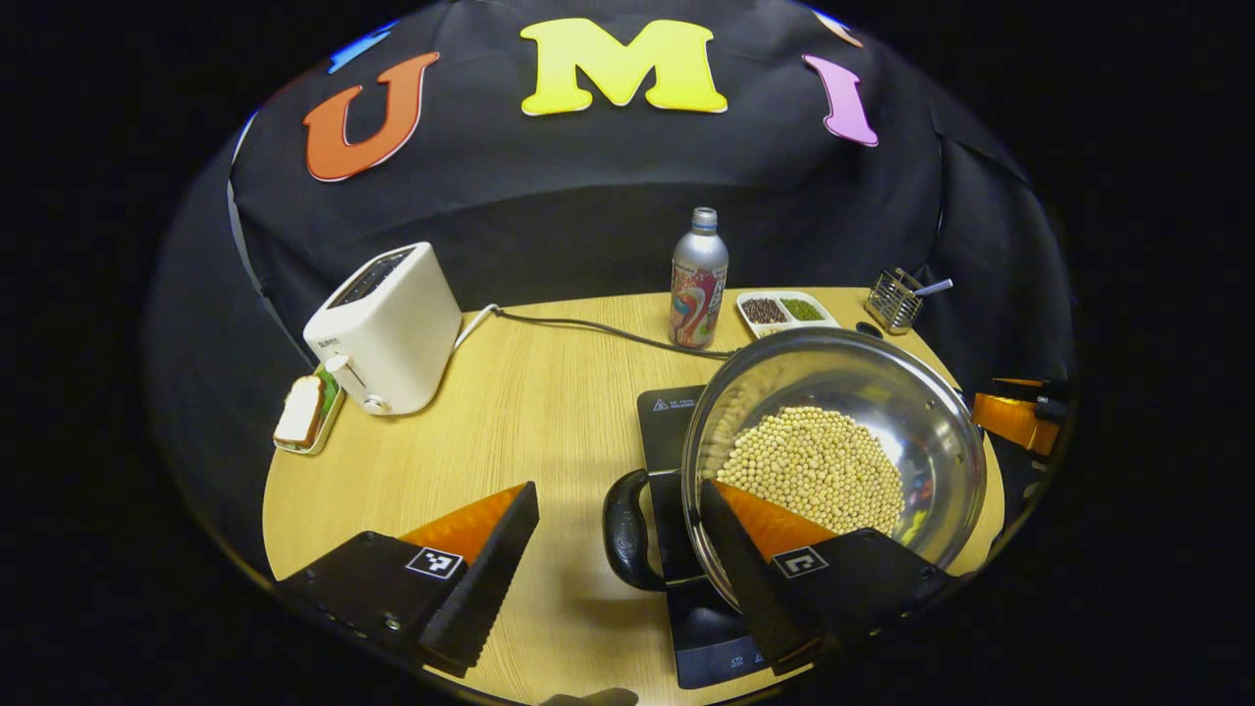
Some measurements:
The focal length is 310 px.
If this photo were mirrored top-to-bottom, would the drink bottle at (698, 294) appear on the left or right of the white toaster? right
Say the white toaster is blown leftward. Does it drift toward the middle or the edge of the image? the edge
